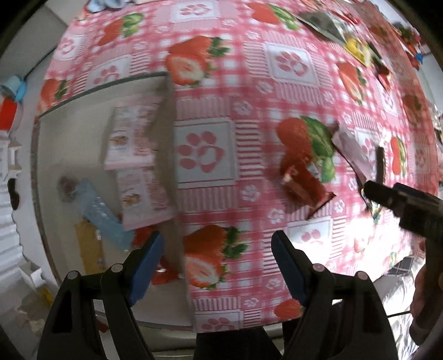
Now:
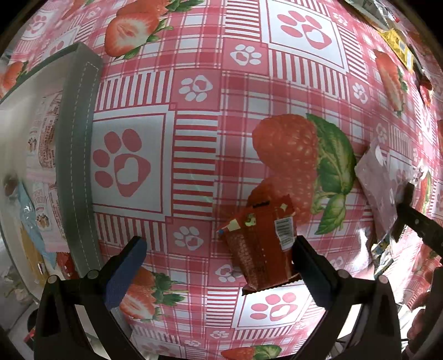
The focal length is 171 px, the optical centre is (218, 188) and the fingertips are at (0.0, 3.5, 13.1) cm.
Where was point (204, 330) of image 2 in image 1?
[261, 281]
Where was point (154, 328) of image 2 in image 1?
[218, 294]
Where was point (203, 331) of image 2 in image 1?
[261, 282]
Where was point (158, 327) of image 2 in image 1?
[223, 290]
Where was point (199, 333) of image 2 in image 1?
[258, 285]
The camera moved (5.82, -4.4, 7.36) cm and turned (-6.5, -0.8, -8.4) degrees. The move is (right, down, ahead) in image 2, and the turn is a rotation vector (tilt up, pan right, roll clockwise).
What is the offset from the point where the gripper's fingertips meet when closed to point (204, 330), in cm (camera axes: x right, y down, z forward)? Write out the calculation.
In image 1: (261, 281)
Lens distortion: too large to triangulate
Estimated depth ≈ 13.6 cm
Right of the camera ≈ -1.5 cm
Down from the camera ≈ 15.2 cm
From the fingertips = (right, down, depth) − fingertips = (-1.5, 15.2, 13.6) − (0.0, 3.5, 13.1) = (-1.5, 11.7, 0.5) cm
Would the fingertips close on that exact spot? no
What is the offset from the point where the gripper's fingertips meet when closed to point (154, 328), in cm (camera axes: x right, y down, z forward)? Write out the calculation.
In image 1: (218, 294)
Lens distortion: too large to triangulate
Estimated depth ≈ 13.7 cm
Right of the camera ≈ -7.4 cm
Down from the camera ≈ 16.1 cm
From the fingertips = (right, down, depth) − fingertips = (-7.4, 16.1, 13.7) − (0.0, 3.5, 13.1) = (-7.4, 12.6, 0.6) cm
Would the fingertips close on that exact spot? no
